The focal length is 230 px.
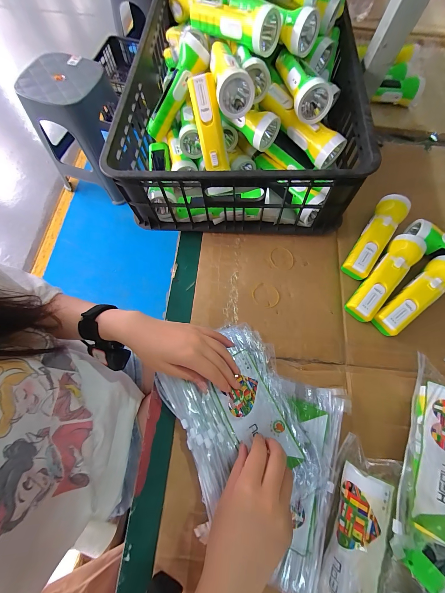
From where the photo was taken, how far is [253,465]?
0.844 feet

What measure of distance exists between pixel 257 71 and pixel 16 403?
55.6 centimetres

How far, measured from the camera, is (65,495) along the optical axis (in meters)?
0.282

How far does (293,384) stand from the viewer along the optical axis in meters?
0.357

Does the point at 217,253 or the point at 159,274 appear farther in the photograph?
the point at 159,274

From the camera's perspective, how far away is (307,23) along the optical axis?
358 millimetres

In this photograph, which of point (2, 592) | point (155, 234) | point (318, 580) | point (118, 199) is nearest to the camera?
point (2, 592)

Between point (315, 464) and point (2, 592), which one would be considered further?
point (315, 464)

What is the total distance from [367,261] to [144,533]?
1.692ft

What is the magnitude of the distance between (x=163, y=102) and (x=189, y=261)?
0.311 m

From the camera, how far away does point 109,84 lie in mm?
1254

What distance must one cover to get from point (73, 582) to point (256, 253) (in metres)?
0.816

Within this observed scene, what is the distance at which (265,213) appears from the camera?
0.409m

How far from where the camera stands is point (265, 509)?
0.226m

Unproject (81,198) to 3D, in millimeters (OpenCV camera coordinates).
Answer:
(-824, -575, 1365)

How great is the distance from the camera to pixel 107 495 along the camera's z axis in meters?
0.369

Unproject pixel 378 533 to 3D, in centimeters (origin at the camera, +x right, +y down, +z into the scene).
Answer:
(17.6, 26.6, 26.2)

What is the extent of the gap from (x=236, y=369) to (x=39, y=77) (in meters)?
1.550

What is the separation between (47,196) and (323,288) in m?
1.736

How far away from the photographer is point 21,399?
0.254 meters

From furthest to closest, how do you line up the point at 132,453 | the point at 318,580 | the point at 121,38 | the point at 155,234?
1. the point at 121,38
2. the point at 155,234
3. the point at 132,453
4. the point at 318,580

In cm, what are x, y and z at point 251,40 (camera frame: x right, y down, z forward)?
(4.7, -40.7, 37.1)

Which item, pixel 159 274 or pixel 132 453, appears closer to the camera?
pixel 132 453
